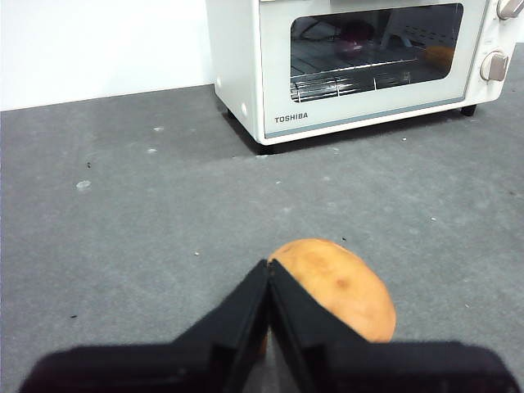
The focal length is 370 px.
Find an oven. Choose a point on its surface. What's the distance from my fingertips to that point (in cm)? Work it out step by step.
Where the fingertips would meet: at (271, 286), depth ≈ 12.3 cm
Oven: at (360, 61), depth ≈ 43.4 cm
Forward = object depth - fingertip depth = 43.4 - 12.3 = 31.1 cm
Right of the fingertips ≈ 10.7 cm
Down from the fingertips ≈ -18.7 cm
Straight-line distance = √(forward² + right² + down²) = √(31.1² + 10.7² + (-18.7)²) = 37.8 cm
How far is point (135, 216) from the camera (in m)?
0.366
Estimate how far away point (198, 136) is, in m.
0.522
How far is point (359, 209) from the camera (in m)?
0.363
